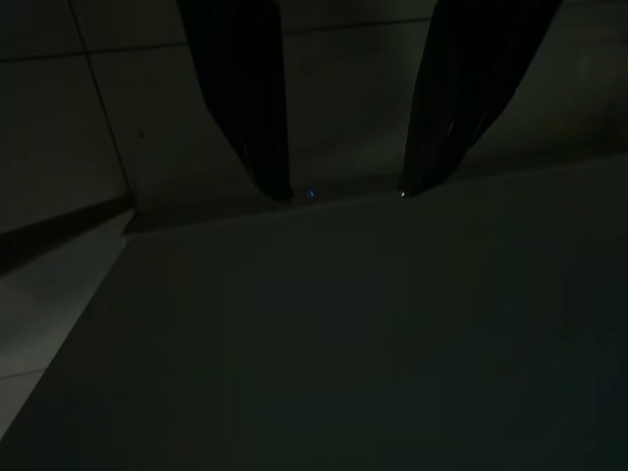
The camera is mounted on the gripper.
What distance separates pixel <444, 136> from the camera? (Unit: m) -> 0.083 m
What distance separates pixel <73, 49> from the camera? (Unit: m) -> 0.596 m
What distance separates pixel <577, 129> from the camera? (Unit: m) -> 0.842 m
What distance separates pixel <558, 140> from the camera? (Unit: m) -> 0.844 m
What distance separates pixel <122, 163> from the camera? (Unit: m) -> 0.681 m
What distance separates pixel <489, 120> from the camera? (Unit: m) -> 0.079 m
